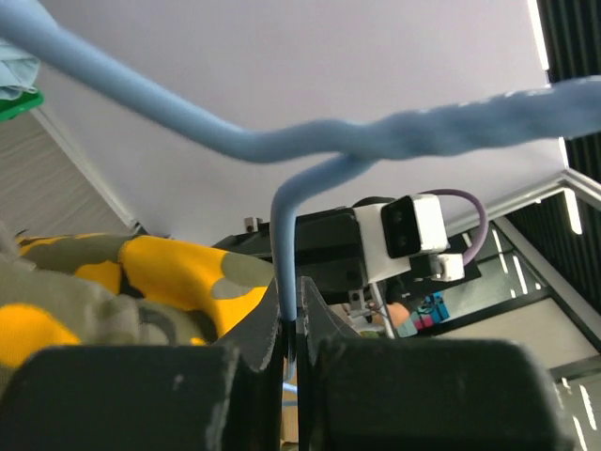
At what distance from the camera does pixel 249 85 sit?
2.526 ft

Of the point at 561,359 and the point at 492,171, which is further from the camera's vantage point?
the point at 561,359

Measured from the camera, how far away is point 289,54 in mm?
740

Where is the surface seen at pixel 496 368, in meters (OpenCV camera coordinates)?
(0.017, 0.013, 0.033)

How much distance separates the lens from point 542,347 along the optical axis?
368.3 cm

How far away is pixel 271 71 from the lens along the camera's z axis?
2.480 ft

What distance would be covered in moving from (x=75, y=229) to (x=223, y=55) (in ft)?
1.46

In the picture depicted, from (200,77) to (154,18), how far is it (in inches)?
5.25

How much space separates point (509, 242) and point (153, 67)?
4.58 metres

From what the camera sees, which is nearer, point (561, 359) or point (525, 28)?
point (525, 28)

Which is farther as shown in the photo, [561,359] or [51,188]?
[561,359]

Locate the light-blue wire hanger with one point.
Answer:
(284, 244)

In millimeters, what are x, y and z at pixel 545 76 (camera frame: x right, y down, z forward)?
(502, -311, 751)

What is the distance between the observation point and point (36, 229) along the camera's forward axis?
0.61 metres

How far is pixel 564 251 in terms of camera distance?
3.88 meters

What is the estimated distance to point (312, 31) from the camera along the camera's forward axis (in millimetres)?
719

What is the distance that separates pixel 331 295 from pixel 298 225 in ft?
0.20

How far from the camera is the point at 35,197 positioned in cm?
63.3
